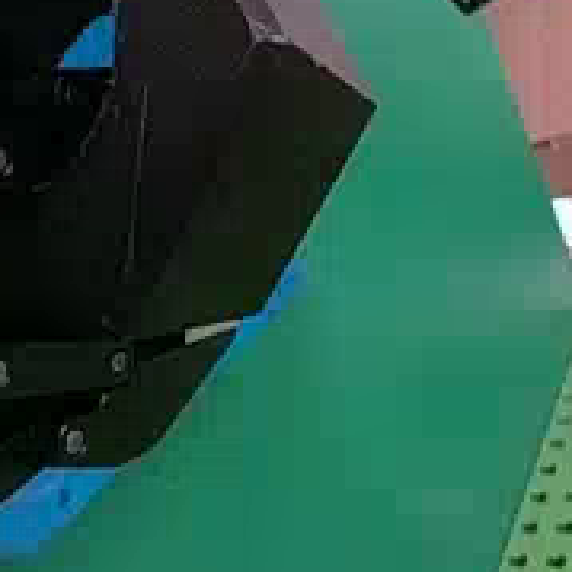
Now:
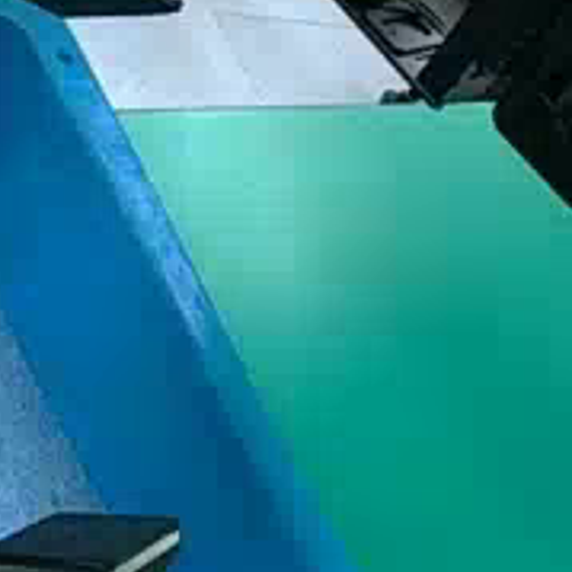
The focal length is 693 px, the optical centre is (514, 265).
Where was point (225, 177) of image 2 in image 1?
out of view
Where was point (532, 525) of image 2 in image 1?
[371, 173]
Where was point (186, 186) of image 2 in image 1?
out of view
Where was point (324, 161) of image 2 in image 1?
out of view
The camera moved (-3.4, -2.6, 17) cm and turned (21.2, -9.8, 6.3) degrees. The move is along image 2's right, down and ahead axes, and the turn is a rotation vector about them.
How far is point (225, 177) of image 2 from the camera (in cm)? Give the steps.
Same point in image 1: out of view, so can't triangulate
Estimated depth ≈ 46.8 cm
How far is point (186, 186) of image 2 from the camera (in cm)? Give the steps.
Same point in image 1: out of view, so can't triangulate
Estimated depth ≈ 43.8 cm
